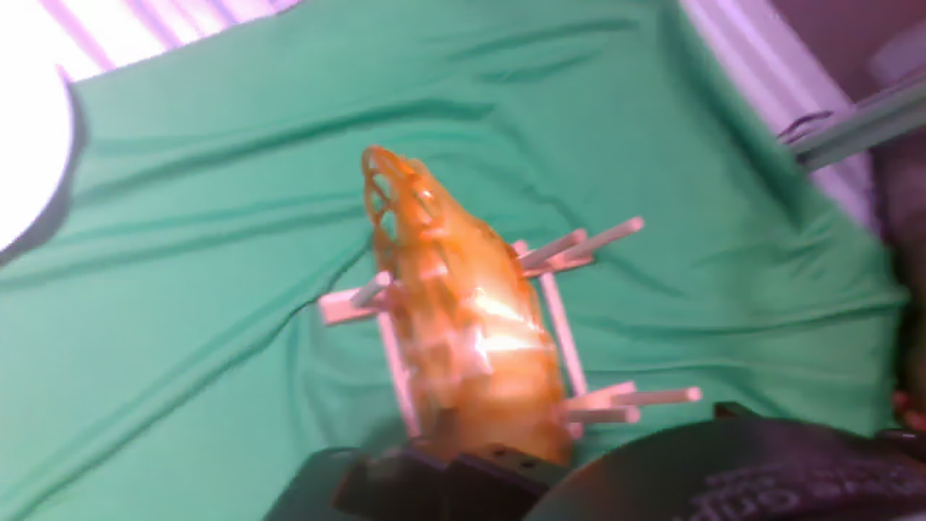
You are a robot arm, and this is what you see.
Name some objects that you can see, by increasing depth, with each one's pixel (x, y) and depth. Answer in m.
- white round plate: [36, 115]; 0.400 m
- green cloth: [168, 353]; 0.409 m
- wooden rack: [619, 403]; 0.478 m

